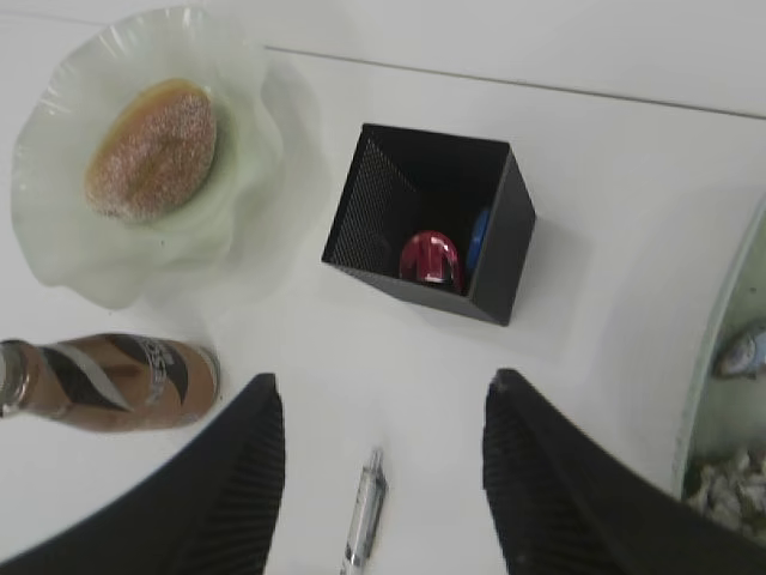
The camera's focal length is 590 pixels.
Prompt: State whether the bread appears left or right of the gripper.
Response: Left.

Prompt: The bread — how far ahead of the fingertips along the approach axis? Spell it out.
Response: Twenty-nine centimetres.

